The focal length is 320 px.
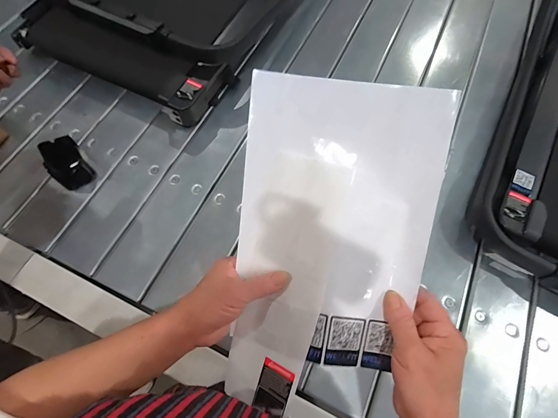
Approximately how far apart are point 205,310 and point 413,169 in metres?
0.222

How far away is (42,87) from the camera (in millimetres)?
749

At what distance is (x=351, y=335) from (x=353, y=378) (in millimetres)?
244

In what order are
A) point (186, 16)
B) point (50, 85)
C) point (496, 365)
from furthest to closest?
point (186, 16) → point (50, 85) → point (496, 365)

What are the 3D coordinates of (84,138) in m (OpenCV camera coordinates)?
(-0.421, -0.152, 0.690)

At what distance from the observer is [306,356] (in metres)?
0.307

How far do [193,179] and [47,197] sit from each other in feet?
0.935

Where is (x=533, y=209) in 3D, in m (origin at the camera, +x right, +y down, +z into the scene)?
(0.432, 0.000, 0.549)

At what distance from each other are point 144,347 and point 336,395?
13.08 inches

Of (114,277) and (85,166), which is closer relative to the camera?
(114,277)

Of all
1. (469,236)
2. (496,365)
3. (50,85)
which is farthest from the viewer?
(50,85)

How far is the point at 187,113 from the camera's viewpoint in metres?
0.658

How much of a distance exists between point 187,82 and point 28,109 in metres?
0.389

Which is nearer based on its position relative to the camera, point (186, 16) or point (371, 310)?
point (371, 310)

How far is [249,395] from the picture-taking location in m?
0.333

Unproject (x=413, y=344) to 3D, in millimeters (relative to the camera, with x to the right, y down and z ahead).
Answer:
(110, 111, 264)

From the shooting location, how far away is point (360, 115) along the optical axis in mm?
276

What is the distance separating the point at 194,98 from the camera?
64.6 cm

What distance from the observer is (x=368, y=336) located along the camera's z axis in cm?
30.7

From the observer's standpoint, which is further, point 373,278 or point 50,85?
point 50,85

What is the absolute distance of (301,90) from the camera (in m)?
0.273

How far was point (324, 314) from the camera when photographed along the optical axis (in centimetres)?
30.1
